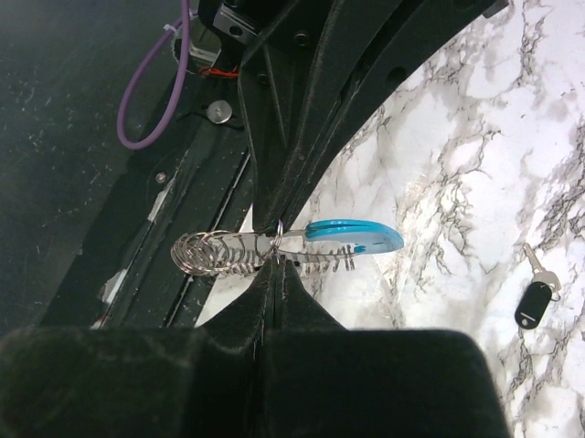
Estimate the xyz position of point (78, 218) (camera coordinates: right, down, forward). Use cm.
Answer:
(-24.2, -0.3, 39.8)

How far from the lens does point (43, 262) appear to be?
387mm

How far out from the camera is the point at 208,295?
14.49 inches

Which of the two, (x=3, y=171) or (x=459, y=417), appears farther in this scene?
(x=3, y=171)

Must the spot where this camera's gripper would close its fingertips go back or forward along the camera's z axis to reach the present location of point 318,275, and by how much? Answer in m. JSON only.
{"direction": "forward", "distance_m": 0.216}

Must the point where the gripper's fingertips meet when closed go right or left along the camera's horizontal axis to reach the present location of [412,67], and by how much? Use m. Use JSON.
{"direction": "right", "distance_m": 0.050}

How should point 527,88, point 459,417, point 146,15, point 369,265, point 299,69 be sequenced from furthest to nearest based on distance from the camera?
point 146,15 → point 527,88 → point 369,265 → point 299,69 → point 459,417

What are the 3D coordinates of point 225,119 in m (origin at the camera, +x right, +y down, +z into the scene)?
(-0.080, -0.116, 0.412)

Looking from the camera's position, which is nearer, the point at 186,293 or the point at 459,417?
the point at 459,417

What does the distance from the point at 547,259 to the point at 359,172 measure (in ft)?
0.678

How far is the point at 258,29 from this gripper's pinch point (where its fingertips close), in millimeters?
108

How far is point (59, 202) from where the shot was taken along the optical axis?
0.404 m

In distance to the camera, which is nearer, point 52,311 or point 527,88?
point 52,311

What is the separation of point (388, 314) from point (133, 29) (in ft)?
1.524

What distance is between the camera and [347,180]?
0.390 meters

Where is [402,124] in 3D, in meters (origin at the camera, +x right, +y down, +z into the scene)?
(0.121, -0.108, 0.401)

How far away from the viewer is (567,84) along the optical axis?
1.311 ft

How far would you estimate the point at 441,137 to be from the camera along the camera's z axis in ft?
1.294

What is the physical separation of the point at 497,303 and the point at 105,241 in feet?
1.347

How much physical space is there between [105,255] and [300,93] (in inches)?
12.87

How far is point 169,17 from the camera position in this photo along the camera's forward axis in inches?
18.02

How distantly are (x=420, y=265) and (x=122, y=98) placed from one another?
396 millimetres

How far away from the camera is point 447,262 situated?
0.360m

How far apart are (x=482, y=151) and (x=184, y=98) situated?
34.5 cm

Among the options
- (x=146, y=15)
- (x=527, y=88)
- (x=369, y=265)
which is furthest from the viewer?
(x=146, y=15)

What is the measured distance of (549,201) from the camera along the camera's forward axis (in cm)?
36.8

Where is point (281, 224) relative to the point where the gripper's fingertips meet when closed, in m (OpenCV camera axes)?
(0.000, -0.018, 0.001)
